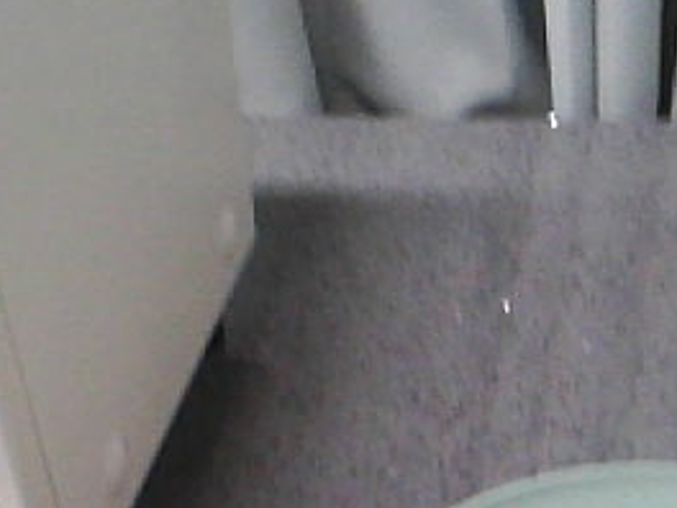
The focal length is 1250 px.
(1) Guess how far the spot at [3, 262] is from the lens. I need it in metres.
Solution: That's 0.282 metres.
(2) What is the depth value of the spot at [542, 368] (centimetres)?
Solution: Approximately 46.6 centimetres.
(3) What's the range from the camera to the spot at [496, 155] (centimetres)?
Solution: Its depth is about 59.4 centimetres.
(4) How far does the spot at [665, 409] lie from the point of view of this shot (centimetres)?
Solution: Around 44.3 centimetres.
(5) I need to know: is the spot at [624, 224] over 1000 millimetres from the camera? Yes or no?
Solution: no
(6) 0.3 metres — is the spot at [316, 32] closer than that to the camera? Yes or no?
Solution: no
